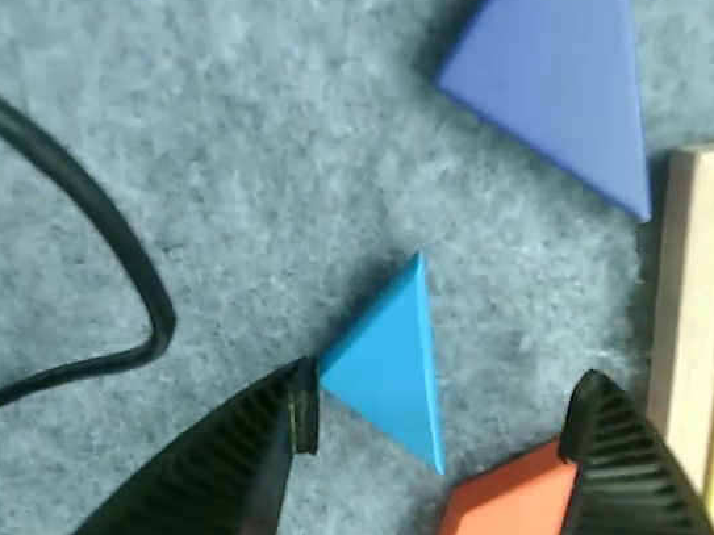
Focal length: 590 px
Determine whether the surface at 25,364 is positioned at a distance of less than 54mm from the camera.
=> Nope
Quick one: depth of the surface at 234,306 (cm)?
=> Close to 12.0cm.
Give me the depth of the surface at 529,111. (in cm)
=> About 9.9cm.
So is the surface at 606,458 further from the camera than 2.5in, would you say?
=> Yep
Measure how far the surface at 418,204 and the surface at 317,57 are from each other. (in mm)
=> Best guess: 32mm.
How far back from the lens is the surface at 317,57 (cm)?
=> 10.4cm from the camera.
